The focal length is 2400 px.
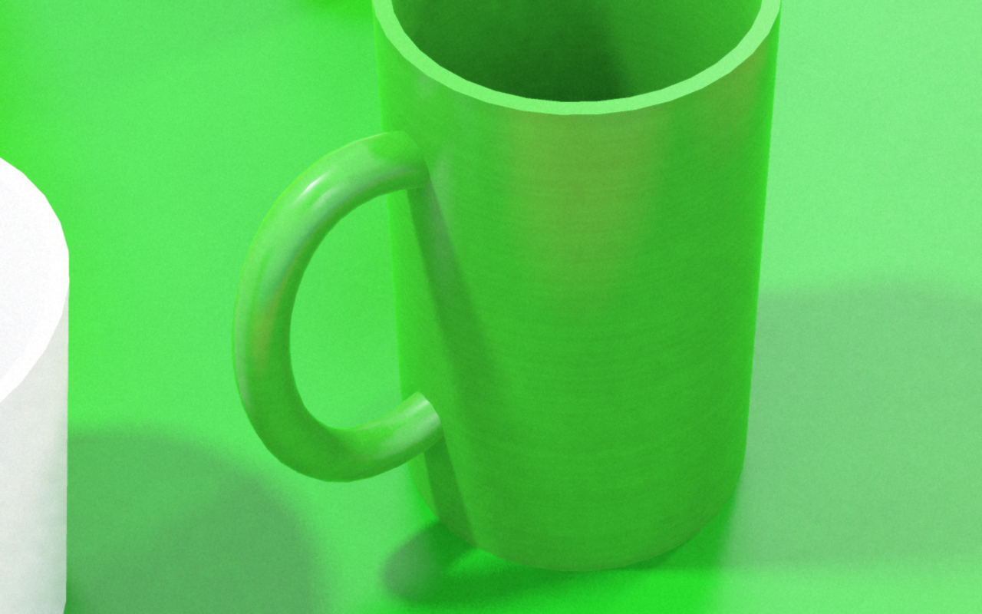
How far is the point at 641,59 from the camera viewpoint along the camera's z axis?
0.446 metres

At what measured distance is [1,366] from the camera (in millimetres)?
441

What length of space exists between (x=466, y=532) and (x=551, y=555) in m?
0.018

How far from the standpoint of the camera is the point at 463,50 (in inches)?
17.26

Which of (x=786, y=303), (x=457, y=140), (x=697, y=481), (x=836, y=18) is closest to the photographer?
(x=457, y=140)

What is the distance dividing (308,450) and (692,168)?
87mm

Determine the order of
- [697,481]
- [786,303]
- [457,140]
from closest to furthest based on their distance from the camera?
[457,140] < [697,481] < [786,303]

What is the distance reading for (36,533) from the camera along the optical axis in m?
0.413

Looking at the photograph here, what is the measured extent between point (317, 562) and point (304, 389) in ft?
0.147

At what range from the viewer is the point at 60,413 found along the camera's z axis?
0.405 metres

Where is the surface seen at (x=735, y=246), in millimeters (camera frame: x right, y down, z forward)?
(42, -10, 412)

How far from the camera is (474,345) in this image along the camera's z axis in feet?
1.374

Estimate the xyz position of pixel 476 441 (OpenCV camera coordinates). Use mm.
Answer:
(-3, 24, 437)

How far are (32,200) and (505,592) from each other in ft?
0.382

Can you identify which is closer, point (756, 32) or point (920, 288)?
point (756, 32)

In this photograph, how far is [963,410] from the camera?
1.579 feet

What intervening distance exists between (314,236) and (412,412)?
0.061 metres

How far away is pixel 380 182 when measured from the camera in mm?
392

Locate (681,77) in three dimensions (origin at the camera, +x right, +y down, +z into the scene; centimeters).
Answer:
(3.5, -4.2, 44.3)

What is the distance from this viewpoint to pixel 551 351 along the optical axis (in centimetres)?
41.2

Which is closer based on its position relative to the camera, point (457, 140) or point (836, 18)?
point (457, 140)

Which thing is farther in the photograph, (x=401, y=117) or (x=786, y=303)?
(x=786, y=303)
